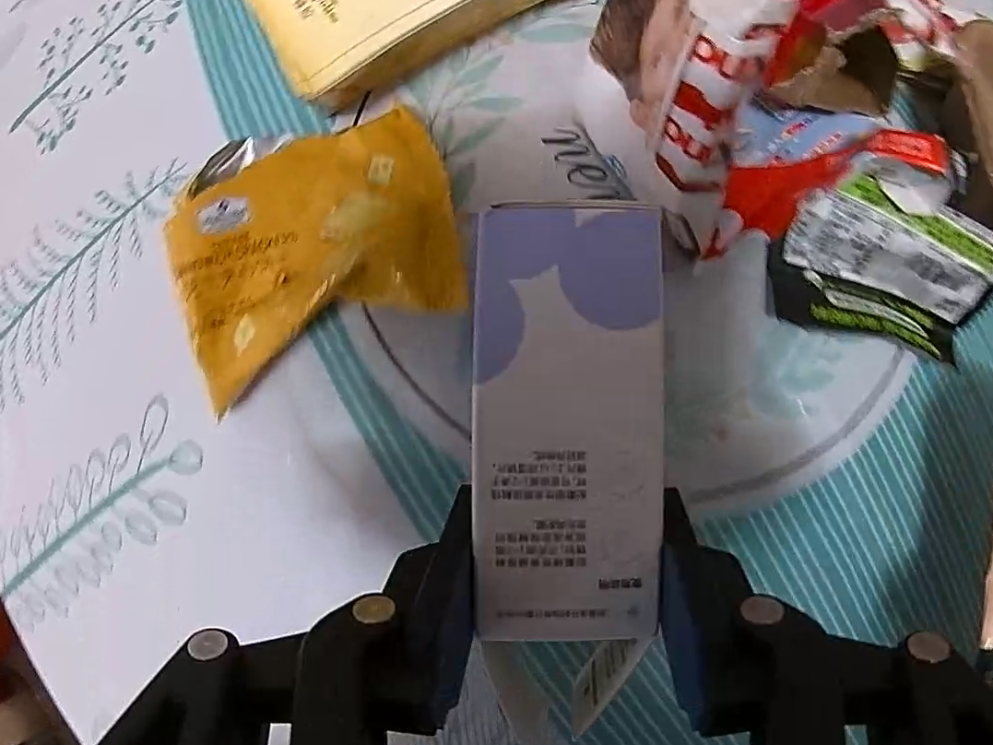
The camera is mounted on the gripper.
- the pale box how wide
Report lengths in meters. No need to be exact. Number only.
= 0.04
